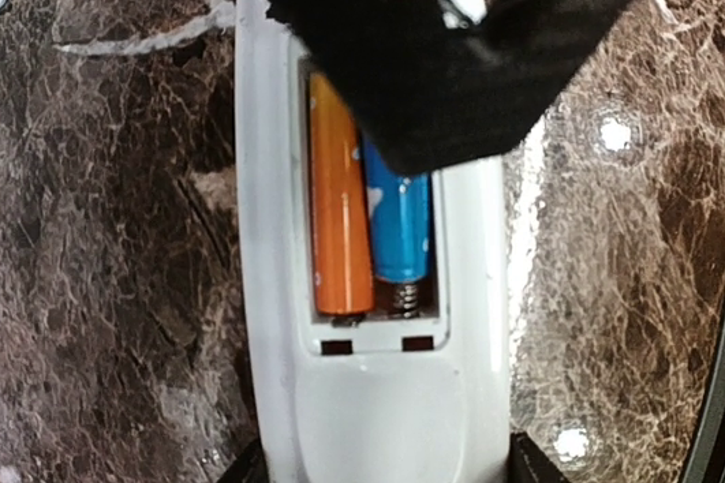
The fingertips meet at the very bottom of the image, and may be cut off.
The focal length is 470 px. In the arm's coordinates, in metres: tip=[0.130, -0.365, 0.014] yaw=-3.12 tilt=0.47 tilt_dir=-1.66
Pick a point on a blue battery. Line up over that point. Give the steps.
Blue battery: pixel (399, 199)
Where the gripper would land: (391, 459)
Error right in the image ~ 0.001 m
Error up in the image ~ 0.055 m
Image right, in the arm's axes = (cos(yaw), sin(yaw)) = (cos(-3.12), sin(-3.12)) = (-1.000, -0.022)
Image up, in the arm's axes = (-sin(yaw), cos(yaw)) = (0.022, -1.000)
Move = error right * image right + error up * image up = 0.001 * (-1.000, -0.022) + 0.055 * (0.022, -1.000) = (0.000, -0.055) m
Goal = tip + move = (0.130, -0.365) + (0.000, -0.055) = (0.130, -0.420) m
Length of the move = sqrt(0.000**2 + (-0.055)**2) = 0.055 m
Lined up to begin with (within 0.02 m)? 0.055 >= 0.02, so no
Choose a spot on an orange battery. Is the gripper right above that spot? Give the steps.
Orange battery: pixel (342, 240)
Where the gripper would land: (391, 459)
Error right in the image ~ -0.009 m
Error up in the image ~ 0.049 m
Image right, in the arm's axes = (cos(yaw), sin(yaw)) = (cos(-3.12), sin(-3.12)) = (-1.000, -0.022)
Image up, in the arm's axes = (-sin(yaw), cos(yaw)) = (0.022, -1.000)
Move = error right * image right + error up * image up = -0.009 * (-1.000, -0.022) + 0.049 * (0.022, -1.000) = (0.010, -0.049) m
Goal = tip + move = (0.130, -0.365) + (0.010, -0.049) = (0.140, -0.414) m
Length of the move = sqrt(0.010**2 + (-0.049)**2) = 0.050 m
Lined up (within 0.02 m)? 0.050 >= 0.02, so no
